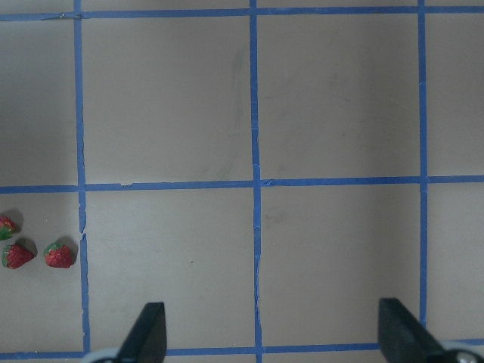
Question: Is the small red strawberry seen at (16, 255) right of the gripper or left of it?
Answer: left

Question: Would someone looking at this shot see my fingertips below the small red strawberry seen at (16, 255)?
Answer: yes

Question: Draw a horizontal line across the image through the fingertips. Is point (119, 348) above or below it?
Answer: below

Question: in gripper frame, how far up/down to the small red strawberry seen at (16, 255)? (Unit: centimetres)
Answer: down: 7.1cm

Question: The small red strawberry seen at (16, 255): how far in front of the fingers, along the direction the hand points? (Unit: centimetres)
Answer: around 29.7cm

